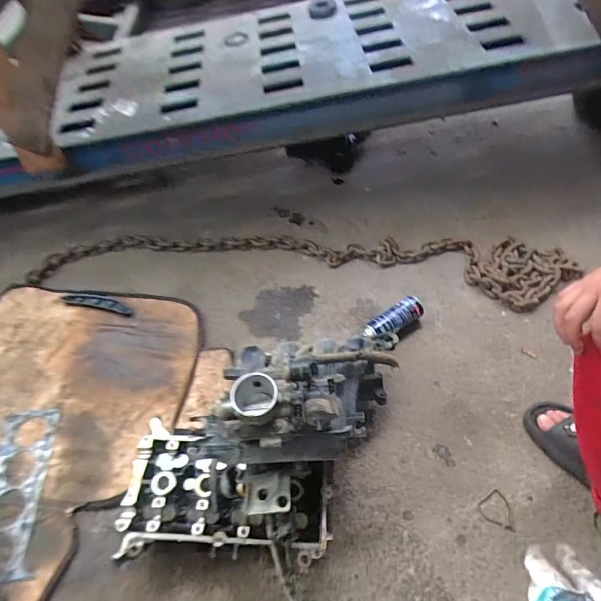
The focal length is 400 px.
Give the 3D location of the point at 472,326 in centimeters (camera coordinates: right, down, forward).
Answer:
(43.0, 6.6, 99.5)

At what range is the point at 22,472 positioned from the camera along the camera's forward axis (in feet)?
2.746

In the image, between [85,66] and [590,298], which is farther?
[85,66]

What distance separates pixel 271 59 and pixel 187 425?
42.72 inches

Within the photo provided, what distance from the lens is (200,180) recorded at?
1.392 meters

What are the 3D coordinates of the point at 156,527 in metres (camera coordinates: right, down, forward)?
(-0.237, 0.372, 0.655)

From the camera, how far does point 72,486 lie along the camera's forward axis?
2.656ft

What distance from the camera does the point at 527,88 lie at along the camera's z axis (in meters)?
1.049

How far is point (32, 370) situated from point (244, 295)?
55.4 centimetres

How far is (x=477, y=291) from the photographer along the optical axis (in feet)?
3.398

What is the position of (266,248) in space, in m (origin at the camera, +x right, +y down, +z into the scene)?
(-0.102, -0.154, 1.183)

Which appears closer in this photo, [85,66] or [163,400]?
[163,400]

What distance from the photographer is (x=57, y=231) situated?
4.443ft

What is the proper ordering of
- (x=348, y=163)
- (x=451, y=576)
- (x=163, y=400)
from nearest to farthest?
(x=451, y=576), (x=163, y=400), (x=348, y=163)

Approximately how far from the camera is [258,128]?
3.558 feet

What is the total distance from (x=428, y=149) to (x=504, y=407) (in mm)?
970

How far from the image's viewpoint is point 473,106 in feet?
3.476

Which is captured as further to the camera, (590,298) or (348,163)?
(348,163)

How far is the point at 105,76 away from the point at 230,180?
574mm

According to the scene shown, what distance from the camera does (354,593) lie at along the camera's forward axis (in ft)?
2.272

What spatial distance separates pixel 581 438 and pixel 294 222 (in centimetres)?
88.9

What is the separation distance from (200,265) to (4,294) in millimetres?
534

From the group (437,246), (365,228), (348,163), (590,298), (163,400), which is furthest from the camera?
(348,163)
